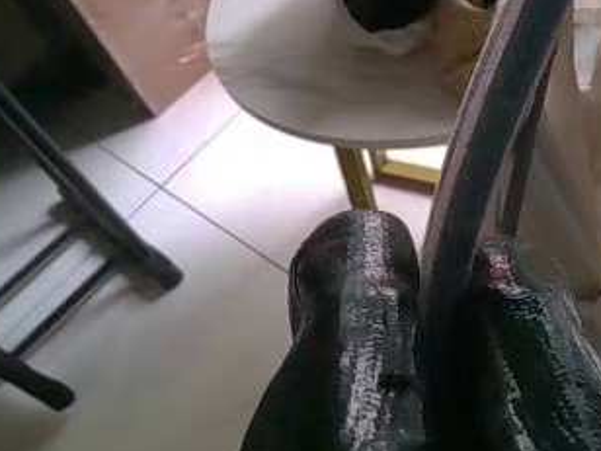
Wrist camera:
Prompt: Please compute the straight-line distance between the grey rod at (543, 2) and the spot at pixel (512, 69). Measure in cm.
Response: 0.6

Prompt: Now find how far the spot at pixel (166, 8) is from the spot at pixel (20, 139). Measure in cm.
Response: 44.1

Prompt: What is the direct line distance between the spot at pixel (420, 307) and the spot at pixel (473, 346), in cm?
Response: 0.8

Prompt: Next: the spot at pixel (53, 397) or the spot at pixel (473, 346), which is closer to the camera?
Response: spot at pixel (473, 346)

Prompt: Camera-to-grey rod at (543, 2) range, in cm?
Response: 6.6

